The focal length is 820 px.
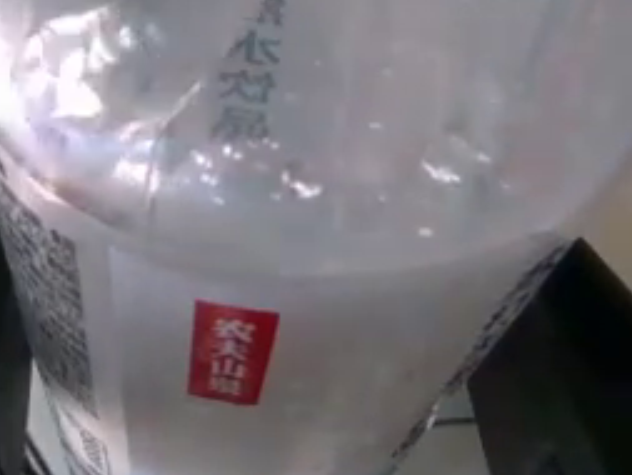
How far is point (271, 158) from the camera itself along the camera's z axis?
0.060 metres

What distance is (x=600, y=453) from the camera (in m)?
0.081

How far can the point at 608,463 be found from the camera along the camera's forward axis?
8.0cm

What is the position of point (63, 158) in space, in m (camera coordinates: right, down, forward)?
(-0.019, -0.006, 0.060)

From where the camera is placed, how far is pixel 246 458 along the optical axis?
3.52 inches

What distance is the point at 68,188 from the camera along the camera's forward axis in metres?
0.060

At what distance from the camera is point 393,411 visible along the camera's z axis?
0.289 ft

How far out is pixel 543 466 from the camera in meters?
0.093

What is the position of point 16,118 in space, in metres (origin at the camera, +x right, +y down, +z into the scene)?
(-0.023, -0.009, 0.061)

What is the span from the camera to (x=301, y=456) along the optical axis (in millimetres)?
91

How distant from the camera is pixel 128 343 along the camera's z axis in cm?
7.3

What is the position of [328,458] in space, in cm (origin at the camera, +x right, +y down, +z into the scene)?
(0.1, 2.4, 9.3)
